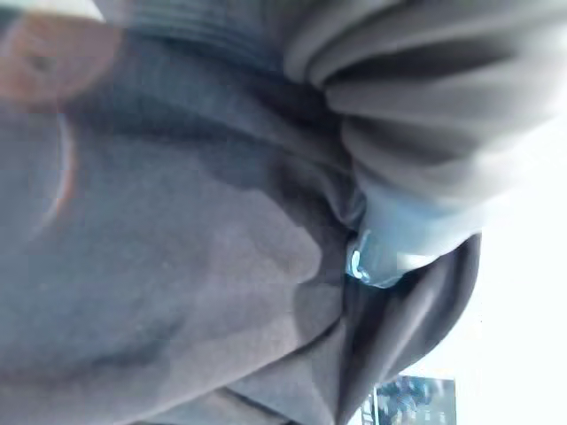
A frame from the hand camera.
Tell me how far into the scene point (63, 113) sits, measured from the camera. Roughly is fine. about 3 in
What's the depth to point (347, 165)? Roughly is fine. about 3 in
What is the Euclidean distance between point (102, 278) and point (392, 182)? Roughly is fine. about 3 in
